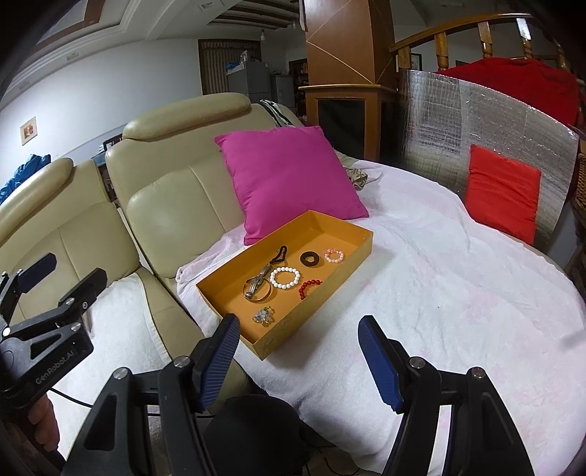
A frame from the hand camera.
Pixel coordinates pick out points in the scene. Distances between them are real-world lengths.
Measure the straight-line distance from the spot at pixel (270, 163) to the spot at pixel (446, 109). About 36.8 inches.
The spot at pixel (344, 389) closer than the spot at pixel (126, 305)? yep
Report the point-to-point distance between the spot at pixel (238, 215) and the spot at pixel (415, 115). Estimated: 39.8 inches.
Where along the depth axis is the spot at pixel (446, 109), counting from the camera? The camera is 28.7 inches from the spot at pixel (446, 109).
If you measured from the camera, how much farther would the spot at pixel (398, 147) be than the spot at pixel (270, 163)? The spot at pixel (398, 147) is 18.2 inches farther back.
